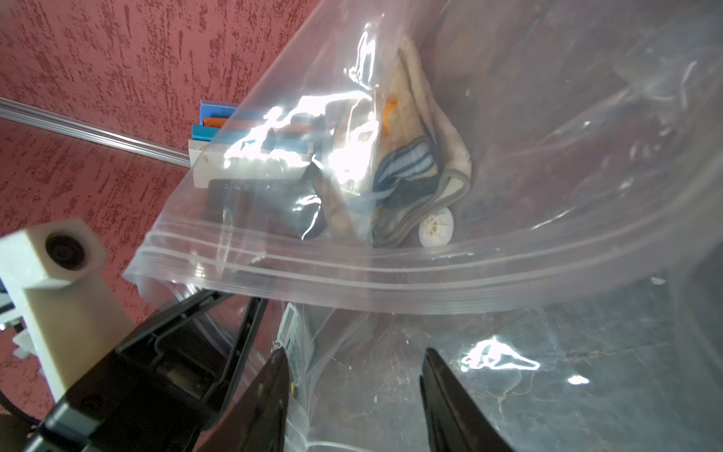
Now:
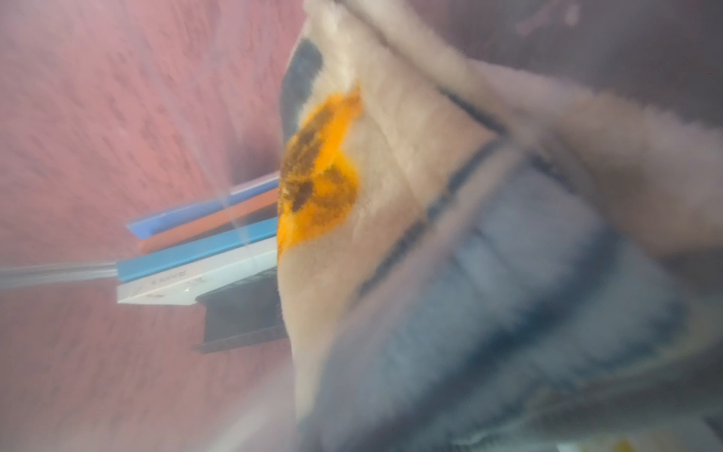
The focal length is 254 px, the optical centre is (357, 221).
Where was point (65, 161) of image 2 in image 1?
[140, 25]
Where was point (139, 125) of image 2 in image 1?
[215, 27]
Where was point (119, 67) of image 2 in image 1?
out of view
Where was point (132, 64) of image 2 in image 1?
out of view
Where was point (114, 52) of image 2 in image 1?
out of view
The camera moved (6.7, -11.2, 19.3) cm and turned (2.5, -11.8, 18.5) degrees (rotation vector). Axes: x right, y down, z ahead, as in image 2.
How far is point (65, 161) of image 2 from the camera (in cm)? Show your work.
Match in image 1: (140, 25)
Lens distortion: small, but non-square pixels can throw off triangulation
Estimated depth ≈ 41.6 cm
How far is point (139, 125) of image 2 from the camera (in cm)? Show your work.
Match in image 1: (215, 27)
Lens distortion: small, but non-square pixels can throw off triangulation
Estimated depth ≈ 40.0 cm
